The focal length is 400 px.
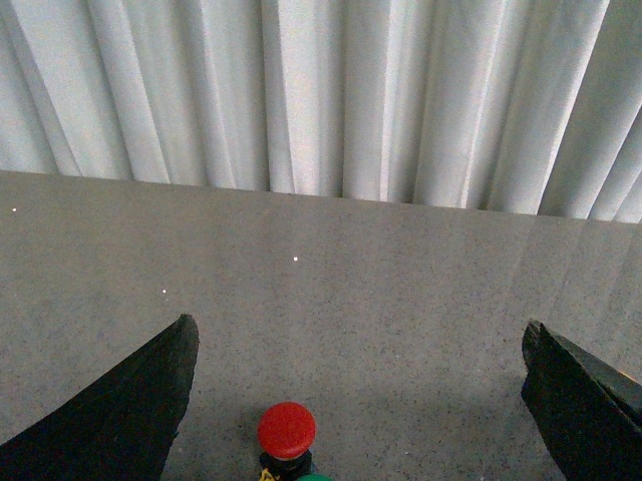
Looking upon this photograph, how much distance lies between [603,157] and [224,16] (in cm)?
61.5

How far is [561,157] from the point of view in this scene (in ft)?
2.118

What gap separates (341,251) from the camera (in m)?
0.587

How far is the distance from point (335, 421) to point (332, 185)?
0.473m

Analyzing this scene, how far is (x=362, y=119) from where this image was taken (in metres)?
0.637

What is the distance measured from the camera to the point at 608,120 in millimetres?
582

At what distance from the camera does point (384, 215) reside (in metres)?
0.687

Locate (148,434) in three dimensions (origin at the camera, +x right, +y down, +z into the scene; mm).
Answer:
(-34, 37, 78)

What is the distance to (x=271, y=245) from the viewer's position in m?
0.600

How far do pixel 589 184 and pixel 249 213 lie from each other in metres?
0.561

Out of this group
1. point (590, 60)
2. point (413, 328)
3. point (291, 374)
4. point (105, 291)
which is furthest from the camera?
point (590, 60)

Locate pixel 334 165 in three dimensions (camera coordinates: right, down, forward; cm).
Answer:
(2.5, -14.4, 71.6)

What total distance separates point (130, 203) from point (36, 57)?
265mm

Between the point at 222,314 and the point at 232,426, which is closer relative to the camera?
the point at 232,426

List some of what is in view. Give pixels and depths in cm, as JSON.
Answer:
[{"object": "red button", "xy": [286, 436], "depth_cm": 25.3}]

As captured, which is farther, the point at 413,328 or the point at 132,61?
the point at 132,61

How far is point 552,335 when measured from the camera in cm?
9.1

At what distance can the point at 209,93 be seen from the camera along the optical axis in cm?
64.8
